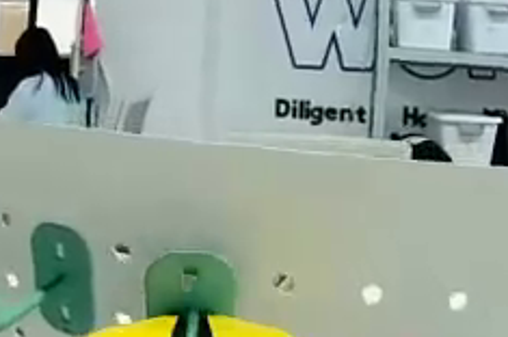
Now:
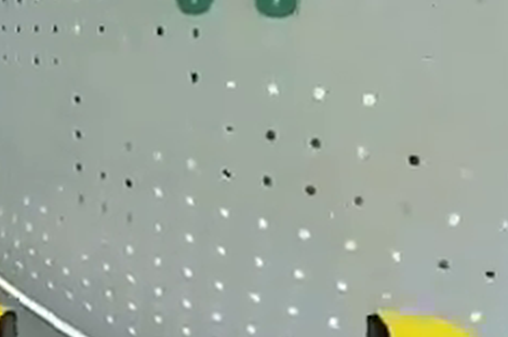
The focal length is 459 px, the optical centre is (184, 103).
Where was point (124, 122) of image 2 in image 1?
out of view
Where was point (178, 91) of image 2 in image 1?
out of view
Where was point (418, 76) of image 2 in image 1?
out of view
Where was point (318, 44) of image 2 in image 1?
out of view
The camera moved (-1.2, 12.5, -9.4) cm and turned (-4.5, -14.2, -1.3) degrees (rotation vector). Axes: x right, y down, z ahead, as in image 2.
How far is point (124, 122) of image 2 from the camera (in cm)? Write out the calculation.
Same point in image 1: out of view, so can't triangulate
Depth by eye ≈ 30.6 cm
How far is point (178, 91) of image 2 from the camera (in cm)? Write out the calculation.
Same point in image 1: out of view, so can't triangulate
Depth by eye ≈ 27.5 cm
